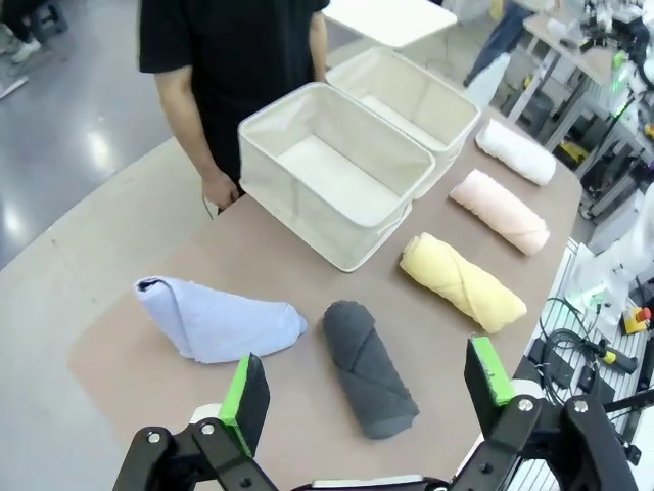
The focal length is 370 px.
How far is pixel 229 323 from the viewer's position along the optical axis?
17.67 inches

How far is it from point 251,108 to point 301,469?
0.716 m

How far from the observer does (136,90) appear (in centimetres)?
202.4

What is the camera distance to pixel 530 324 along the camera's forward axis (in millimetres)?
648

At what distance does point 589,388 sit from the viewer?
2.423 feet

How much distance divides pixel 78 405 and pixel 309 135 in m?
1.348

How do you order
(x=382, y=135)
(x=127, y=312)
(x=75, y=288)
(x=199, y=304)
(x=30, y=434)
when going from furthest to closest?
(x=75, y=288), (x=30, y=434), (x=382, y=135), (x=127, y=312), (x=199, y=304)

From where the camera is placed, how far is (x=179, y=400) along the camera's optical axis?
489 millimetres

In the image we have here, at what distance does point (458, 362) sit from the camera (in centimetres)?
58.9

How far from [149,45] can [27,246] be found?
1.496 metres

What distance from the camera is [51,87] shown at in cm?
195.5

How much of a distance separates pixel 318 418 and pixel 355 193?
0.420 m

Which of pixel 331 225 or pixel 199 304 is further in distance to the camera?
pixel 331 225

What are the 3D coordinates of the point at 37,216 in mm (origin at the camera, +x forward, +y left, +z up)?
(1501, 1495, 172)

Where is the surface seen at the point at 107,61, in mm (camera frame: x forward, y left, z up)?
(2140, 1601, 1378)

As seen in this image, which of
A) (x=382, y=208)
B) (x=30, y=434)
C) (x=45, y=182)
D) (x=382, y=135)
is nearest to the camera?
(x=382, y=135)

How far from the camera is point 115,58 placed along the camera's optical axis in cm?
216.4

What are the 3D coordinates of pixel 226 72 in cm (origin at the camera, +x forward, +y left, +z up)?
(67.9, 20.3, 36.2)

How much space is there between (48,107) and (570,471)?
282.4cm

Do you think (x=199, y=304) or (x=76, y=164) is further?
(x=76, y=164)

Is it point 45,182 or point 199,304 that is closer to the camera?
point 199,304

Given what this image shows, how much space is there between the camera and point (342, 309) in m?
0.538

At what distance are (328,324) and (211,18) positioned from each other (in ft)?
1.874
